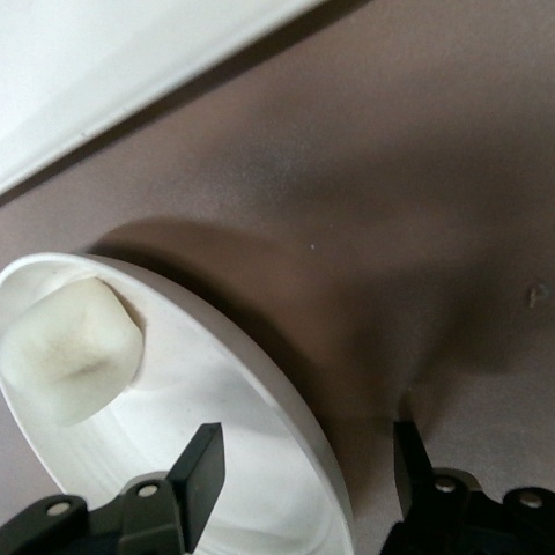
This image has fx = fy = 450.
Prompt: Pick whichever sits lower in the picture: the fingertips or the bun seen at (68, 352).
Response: the fingertips

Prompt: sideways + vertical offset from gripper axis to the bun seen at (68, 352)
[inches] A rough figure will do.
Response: 4 in to the left, then 1 in up

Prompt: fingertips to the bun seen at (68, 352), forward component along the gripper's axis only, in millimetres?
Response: 24 mm

